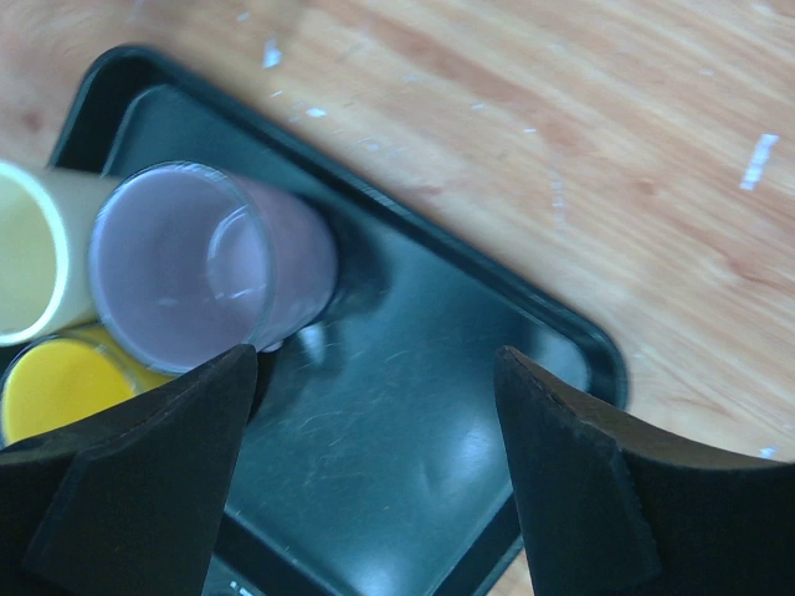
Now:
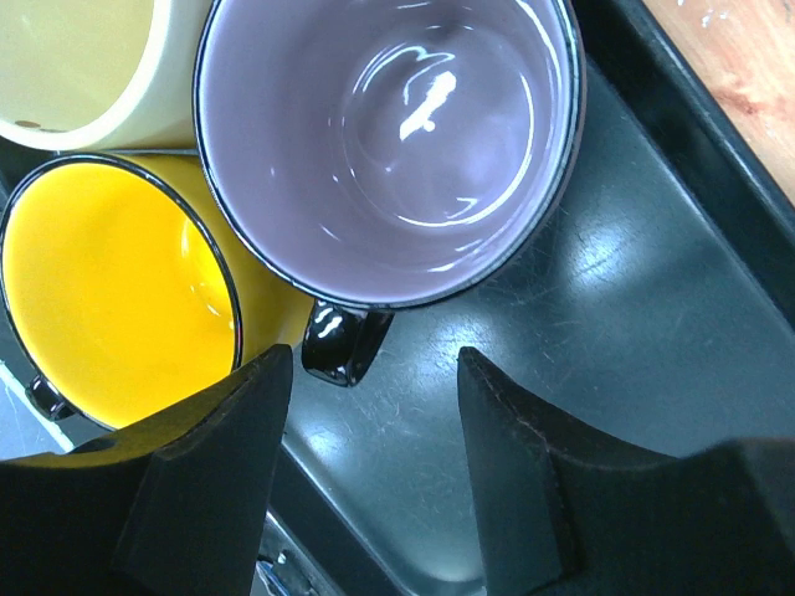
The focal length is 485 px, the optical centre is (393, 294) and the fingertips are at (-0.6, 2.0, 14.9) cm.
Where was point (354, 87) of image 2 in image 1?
[208, 253]
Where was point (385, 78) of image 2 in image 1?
[226, 243]
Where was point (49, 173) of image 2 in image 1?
[24, 356]
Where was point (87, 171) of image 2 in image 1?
[48, 349]
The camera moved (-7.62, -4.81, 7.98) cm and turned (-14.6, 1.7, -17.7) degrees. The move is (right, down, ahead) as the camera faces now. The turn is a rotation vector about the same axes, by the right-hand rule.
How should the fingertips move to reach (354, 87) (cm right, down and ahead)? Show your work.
Same point in image 1: (208, 253)
Lens distortion: small
With the camera's turn undone = (208, 253) rotated by (14.6, -1.7, 17.7) degrees = (220, 60)
Shift in x = 220 − 354 = -134 px
Pixels from centre = 220 − 393 = -173 px
Depth = (focal length × move right − pixels from centre × move ahead) / shift = (485 × (-7.62) − (-173) × 7.98) / (-134) = (-3695.7 − (-1380.54)) / (-134) = -2315.16 / (-134) = 17.3 cm
Right of the camera = (x − centre x) × depth / focal length = (354 − 393) × 17.3 / 485 = -1.4 cm
Down from the camera = (y − centre y) × depth / focal length = (87 − 294) × 17.3 / 485 = -7.4 cm
From the fingertips = (right, down, depth) − fingertips = (-1.4, -7.4, 17.3) − (-0.6, 2.0, 14.9) = (-0.8, -9.4, 2.4) cm
Would closing now pinch that exact spot? no
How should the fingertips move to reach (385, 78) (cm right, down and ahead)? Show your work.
Same point in image 1: (226, 243)
Lens distortion: small
With the camera's turn undone = (226, 243) rotated by (14.6, -1.7, 17.7) degrees = (242, 56)
Shift in x = 242 − 385 = -143 px
Pixels from centre = 242 − 393 = -151 px
Depth = (focal length × move right − pixels from centre × move ahead) / shift = (485 × (-7.62) − (-151) × 7.98) / (-143) = (-3695.7 − (-1204.98)) / (-143) = -2490.72 / (-143) = 17.4 cm
Right of the camera = (x − centre x) × depth / focal length = (385 − 393) × 17.4 / 485 = -0.3 cm
Down from the camera = (y − centre y) × depth / focal length = (78 − 294) × 17.4 / 485 = -7.7 cm
From the fingertips = (right, down, depth) − fingertips = (-0.3, -7.7, 17.4) − (-0.6, 2.0, 14.9) = (0.3, -9.7, 2.5) cm
Would closing now pinch that exact spot? no
